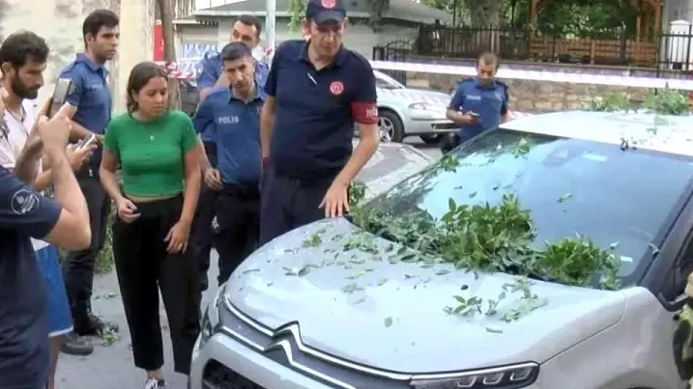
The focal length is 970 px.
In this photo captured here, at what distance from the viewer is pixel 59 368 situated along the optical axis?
17.6 ft

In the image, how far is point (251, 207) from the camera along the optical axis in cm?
586

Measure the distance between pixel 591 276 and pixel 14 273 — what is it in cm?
200

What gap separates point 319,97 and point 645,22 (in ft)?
86.7

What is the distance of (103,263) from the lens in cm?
750

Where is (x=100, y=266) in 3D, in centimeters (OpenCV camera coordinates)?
(-192, 56, 748)

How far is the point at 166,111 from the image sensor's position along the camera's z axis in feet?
15.7

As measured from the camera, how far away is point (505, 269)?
3.67 meters

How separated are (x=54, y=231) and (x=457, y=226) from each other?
181 centimetres

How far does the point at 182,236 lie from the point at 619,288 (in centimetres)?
214

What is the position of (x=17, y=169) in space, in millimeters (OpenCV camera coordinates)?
(-1045, -81, 3045)

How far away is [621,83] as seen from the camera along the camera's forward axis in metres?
19.1

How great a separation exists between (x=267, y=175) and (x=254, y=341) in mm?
1990

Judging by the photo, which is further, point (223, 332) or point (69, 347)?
point (69, 347)

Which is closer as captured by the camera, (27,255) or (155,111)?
(27,255)

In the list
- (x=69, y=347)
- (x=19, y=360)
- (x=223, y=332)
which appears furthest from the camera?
(x=69, y=347)

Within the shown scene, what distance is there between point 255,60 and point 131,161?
6.85ft

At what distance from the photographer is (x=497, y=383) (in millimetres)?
2975

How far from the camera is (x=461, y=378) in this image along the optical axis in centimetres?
298

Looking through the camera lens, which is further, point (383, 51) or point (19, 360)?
point (383, 51)

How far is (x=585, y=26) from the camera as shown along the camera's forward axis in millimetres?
30390

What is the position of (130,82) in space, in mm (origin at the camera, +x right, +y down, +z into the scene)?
(-1043, -543, 4686)

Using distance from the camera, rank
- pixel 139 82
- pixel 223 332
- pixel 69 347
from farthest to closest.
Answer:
pixel 69 347
pixel 139 82
pixel 223 332
